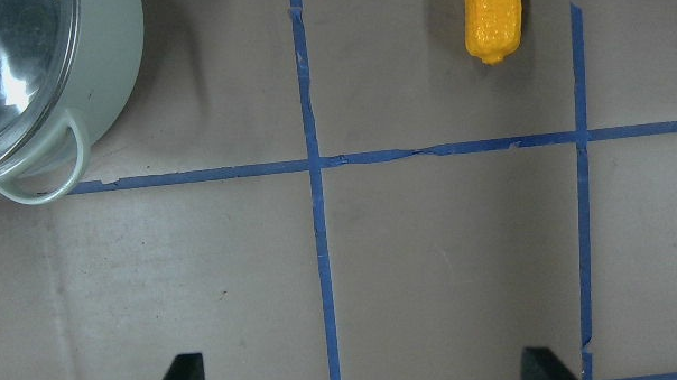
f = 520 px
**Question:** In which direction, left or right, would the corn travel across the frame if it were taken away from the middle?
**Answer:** right

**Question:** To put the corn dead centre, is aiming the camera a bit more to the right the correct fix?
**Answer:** yes

